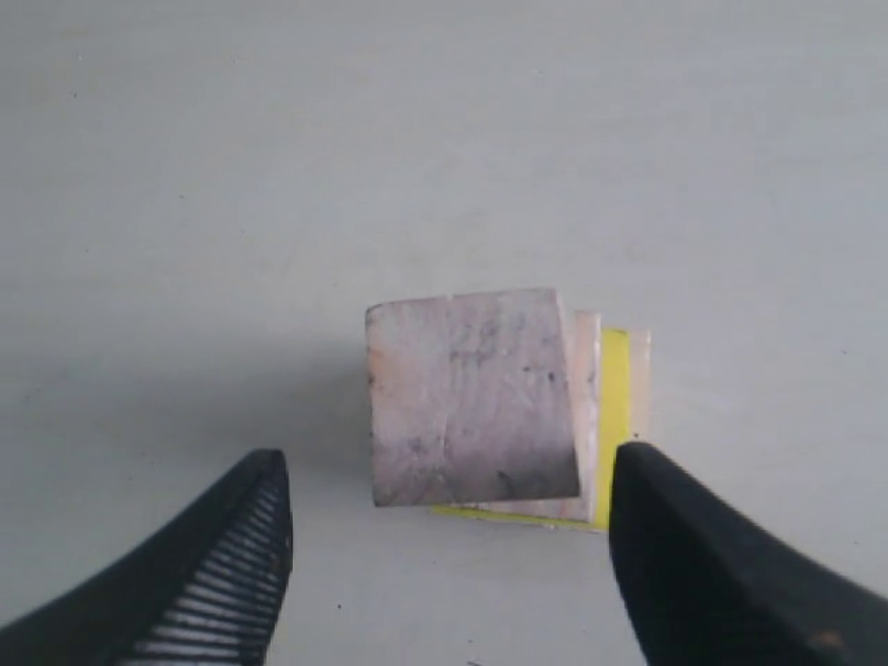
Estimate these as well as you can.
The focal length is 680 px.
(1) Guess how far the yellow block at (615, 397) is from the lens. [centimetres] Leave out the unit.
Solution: 21.3
